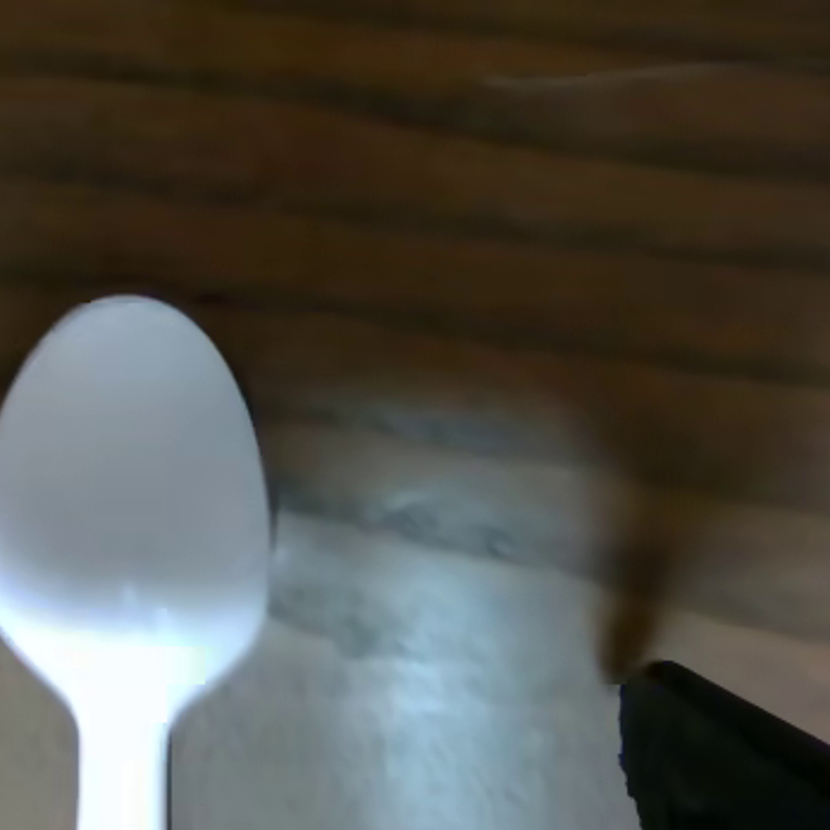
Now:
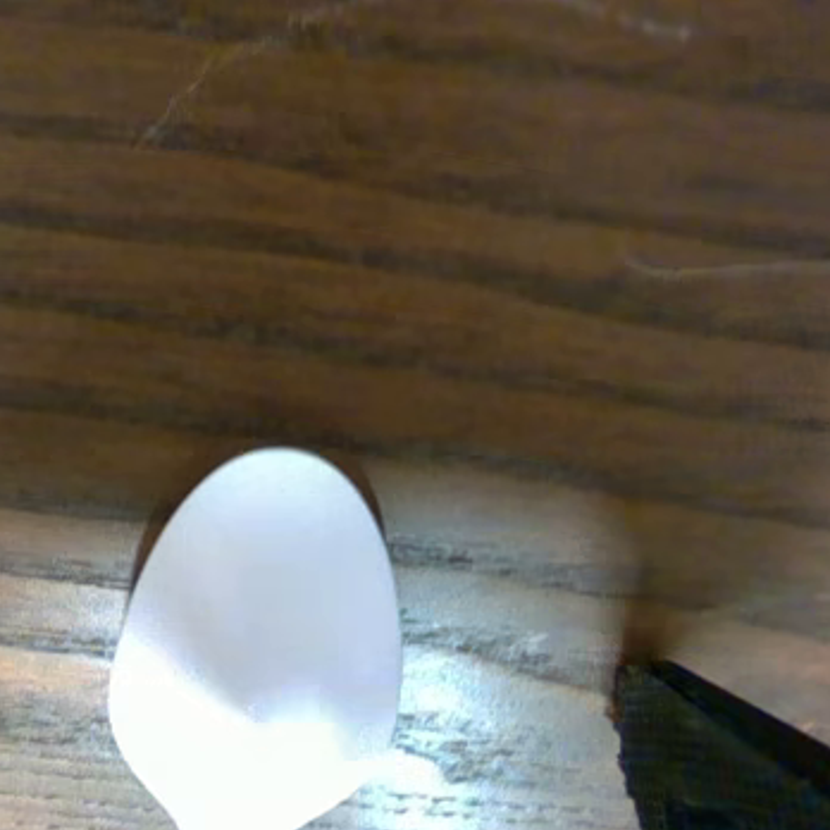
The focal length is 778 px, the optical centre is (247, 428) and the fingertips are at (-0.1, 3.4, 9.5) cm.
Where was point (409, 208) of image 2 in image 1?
[229, 22]
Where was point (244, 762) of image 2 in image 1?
[124, 633]
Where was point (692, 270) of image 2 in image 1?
[548, 82]
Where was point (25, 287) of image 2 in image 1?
out of view
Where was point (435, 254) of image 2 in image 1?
[265, 74]
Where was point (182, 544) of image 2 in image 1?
[27, 414]
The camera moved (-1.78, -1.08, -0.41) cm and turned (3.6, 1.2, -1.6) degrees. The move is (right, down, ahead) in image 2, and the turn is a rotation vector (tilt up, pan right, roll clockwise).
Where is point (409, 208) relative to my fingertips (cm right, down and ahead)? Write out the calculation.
Match in image 1: (229, 22)
Lens distortion: small
Corrected for the turn = (229, 22) rotated by (-3.6, -1.2, 1.6) degrees = (224, 82)
Parallax in x = 224 - 409 = -185 px
Pixels from centre = 224 - 247 = -23 px
Depth = (focal length · move right - pixels from centre · move ahead) / parallax = (778 · (-1.78) - (-23) · (-0.41)) / (-185) = (-1384.84 - 9.43) / (-185) = -1394.27 / (-185) = 7.5 cm
Right of the camera = (x - centre x) · depth / focal length = (409 - 247) · 7.5 / 778 = 1.6 cm
Down from the camera = (y - centre y) · depth / focal length = (208 - 428) · 7.5 / 778 = -2.1 cm
Offset = (right, down, depth) - fingertips = (1.6, -2.1, 7.5) - (-0.1, 3.4, 9.5) = (1.7, -5.5, -2.0) cm
Between the fingers? no
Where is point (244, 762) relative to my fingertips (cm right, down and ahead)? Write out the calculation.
Match in image 1: (124, 633)
Lens distortion: small
Corrected for the turn = (124, 633) rotated by (-3.6, -1.2, 1.6) degrees = (98, 683)
Parallax in x = 98 - 244 = -146 px
Pixels from centre = 98 - 247 = -149 px
Depth = (focal length · move right - pixels from centre · move ahead) / parallax = (778 · (-1.78) - (-149) · (-0.41)) / (-146) = (-1384.84 - 61.09) / (-146) = -1445.93 / (-146) = 9.9 cm
Right of the camera = (x - centre x) · depth / focal length = (244 - 247) · 9.9 / 778 = 0.0 cm
Down from the camera = (y - centre y) · depth / focal length = (762 - 428) · 9.9 / 778 = 4.3 cm
Offset = (right, down, depth) - fingertips = (0.0, 4.3, 9.9) - (-0.1, 3.4, 9.5) = (0.1, 0.9, 0.4) cm
Between the fingers? yes
